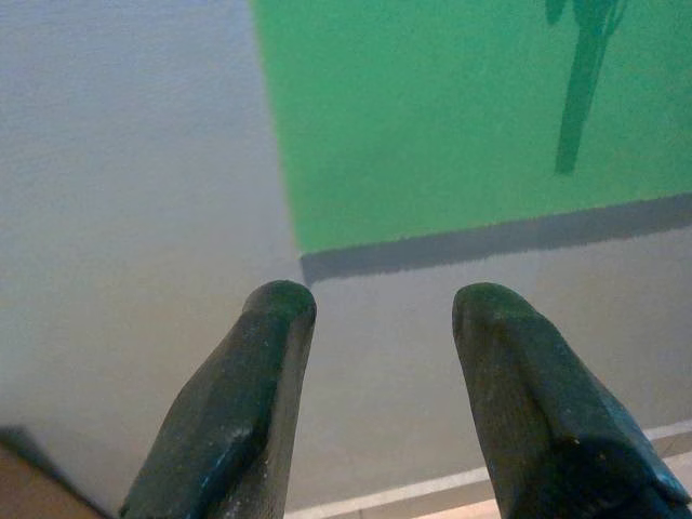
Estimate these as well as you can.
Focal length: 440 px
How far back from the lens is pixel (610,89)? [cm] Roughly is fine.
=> I'd estimate 29 cm.
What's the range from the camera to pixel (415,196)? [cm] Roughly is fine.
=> Around 32 cm.
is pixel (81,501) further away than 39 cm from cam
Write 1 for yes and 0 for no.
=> 1
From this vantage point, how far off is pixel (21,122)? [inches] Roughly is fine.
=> It's 10 in away.
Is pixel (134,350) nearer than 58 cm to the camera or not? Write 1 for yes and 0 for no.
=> 1
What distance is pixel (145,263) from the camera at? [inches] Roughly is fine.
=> I'd say 13 in.
